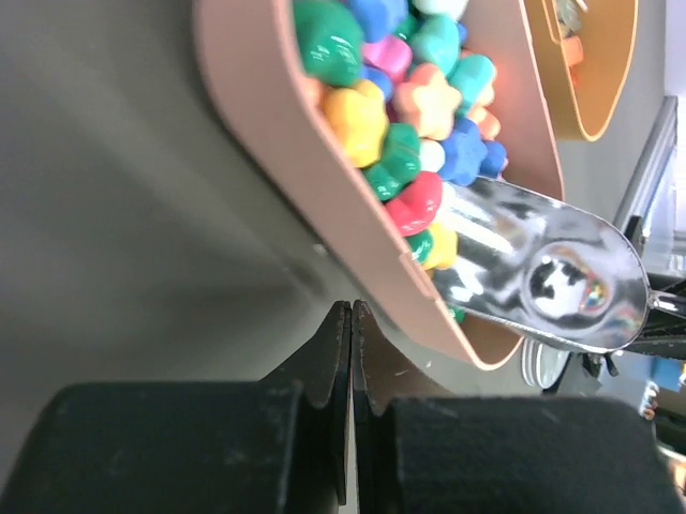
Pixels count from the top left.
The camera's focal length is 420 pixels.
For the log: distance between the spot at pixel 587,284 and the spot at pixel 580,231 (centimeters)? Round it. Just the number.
2
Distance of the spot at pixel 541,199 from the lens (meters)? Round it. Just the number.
0.17
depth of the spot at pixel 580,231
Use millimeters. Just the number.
169
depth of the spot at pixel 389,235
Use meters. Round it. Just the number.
0.12
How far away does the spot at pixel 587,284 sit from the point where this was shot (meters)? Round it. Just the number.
0.17
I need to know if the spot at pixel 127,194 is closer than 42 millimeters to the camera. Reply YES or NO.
NO.
